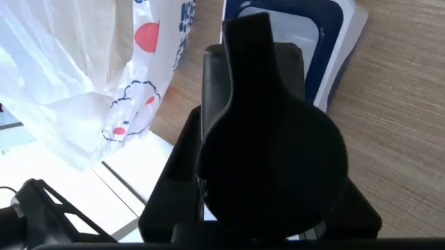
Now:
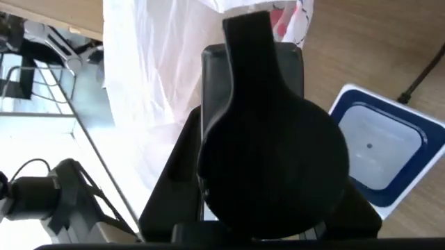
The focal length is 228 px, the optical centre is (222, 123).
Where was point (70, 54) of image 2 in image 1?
hidden
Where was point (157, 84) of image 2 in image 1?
[57, 51]
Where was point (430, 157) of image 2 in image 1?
[332, 48]
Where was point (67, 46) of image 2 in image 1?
hidden
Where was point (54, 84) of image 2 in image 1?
hidden
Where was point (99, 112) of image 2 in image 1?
hidden
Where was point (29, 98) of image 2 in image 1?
[1, 109]
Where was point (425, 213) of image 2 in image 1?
[359, 122]
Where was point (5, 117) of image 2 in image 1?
out of view
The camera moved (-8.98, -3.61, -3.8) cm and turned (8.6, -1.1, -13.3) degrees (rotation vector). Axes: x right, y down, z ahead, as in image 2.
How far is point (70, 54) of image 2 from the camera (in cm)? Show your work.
In image 1: hidden, so can't triangulate
Depth by eye: about 158.7 cm
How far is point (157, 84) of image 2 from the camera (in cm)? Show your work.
In image 1: (57, 51)
Lens distortion: small
With the camera's turn undone = (57, 51) rotated by (-8.6, 1.1, 13.3) degrees = (87, 55)
Parallax in x = 87 - 157 = -70 px
Pixels from centre = 87 - 222 = -135 px
Depth = (focal length * move right - pixels from centre * move ahead) / parallax = (228 * (-8.98) - (-135) * (-3.8)) / (-70) = (-2047.44 - 513) / (-70) = -2560.44 / (-70) = 36.6 cm
